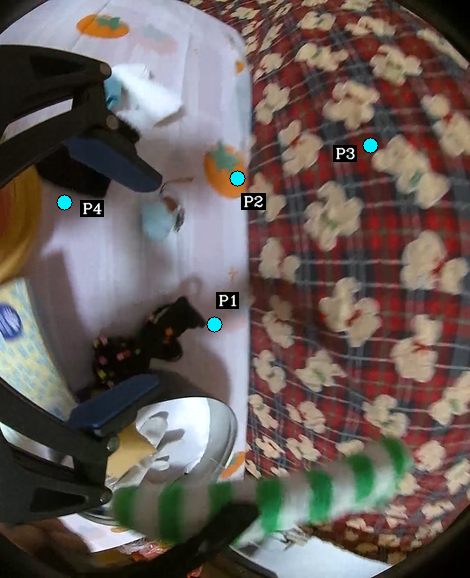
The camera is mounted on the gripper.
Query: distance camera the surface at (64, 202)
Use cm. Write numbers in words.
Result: Sixteen centimetres.
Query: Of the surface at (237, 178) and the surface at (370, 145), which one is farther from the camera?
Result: The surface at (237, 178).
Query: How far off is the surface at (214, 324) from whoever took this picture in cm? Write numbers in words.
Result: Thirty-two centimetres.
